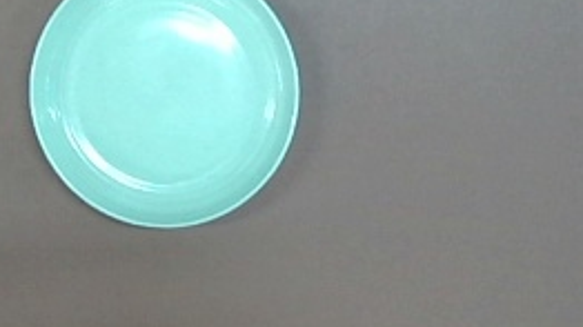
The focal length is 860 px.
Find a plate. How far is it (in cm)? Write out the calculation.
Pixel: (161, 70)
Opposite edges: (30, 92), (299, 92)
Span in pixels = 299 - 30 = 269 px
Actual span: about 19.9 cm
Depth = focal length * actual span / span in pixels = 860 * 19.9 / 269 = 63.6 cm
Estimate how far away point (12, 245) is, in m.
0.682
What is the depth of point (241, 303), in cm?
68.4
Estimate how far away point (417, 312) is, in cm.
68.0
